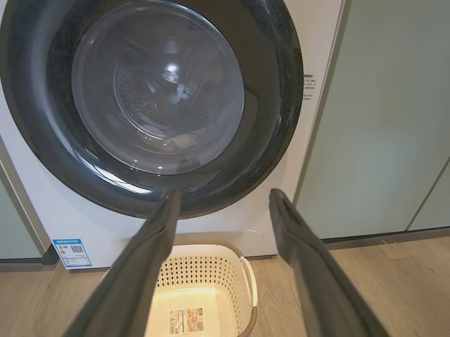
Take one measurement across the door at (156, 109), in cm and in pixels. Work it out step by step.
Physical span ≈ 47.2 cm
Edge pixels: (9, 109), (300, 109)
Span in the image = 300 - 9 = 291 px
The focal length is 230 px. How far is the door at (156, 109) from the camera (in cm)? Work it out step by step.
Distance = focal length · physical span / span in the image = 230 · 47.2 / 291 = 37.3 cm
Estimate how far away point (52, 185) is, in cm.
46.3
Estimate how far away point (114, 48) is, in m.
0.366
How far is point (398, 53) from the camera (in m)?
0.402
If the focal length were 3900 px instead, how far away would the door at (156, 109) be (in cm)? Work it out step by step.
Distance = focal length · physical span / span in the image = 3900 · 47.2 / 291 = 632.6 cm
